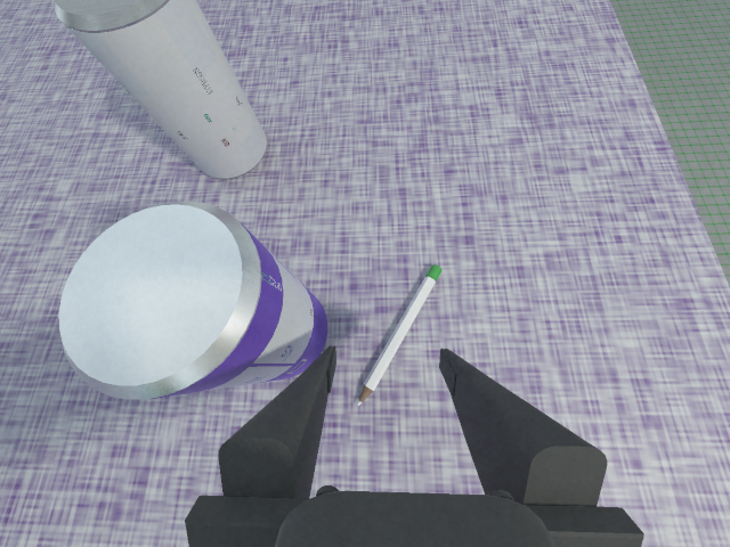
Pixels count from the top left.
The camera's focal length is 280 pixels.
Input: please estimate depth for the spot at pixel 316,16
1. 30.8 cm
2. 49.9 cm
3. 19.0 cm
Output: 1
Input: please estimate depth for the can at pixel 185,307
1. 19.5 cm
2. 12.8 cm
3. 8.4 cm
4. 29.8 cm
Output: 3
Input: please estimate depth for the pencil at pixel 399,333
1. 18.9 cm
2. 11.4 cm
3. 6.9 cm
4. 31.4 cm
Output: 1
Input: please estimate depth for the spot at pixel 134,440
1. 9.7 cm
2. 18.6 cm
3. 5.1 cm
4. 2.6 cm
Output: 2
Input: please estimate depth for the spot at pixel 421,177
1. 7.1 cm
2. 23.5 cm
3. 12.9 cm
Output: 2
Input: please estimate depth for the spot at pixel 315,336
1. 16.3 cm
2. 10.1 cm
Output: 1
